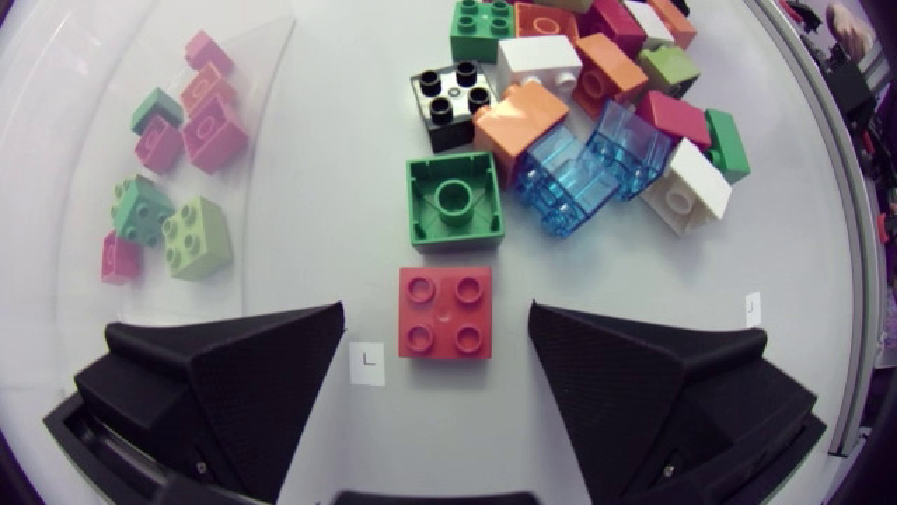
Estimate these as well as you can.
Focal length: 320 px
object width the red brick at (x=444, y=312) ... 31 mm
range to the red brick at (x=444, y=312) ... 103 mm
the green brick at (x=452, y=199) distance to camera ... 117 mm
